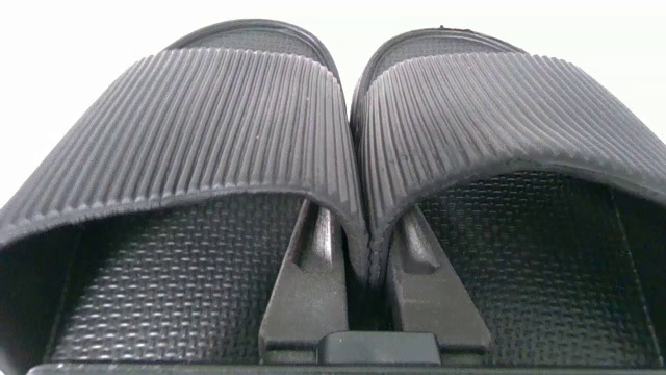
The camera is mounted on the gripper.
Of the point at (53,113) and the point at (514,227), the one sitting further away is the point at (53,113).
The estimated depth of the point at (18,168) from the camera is 21 centimetres.
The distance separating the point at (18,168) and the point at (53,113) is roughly 5 centimetres.
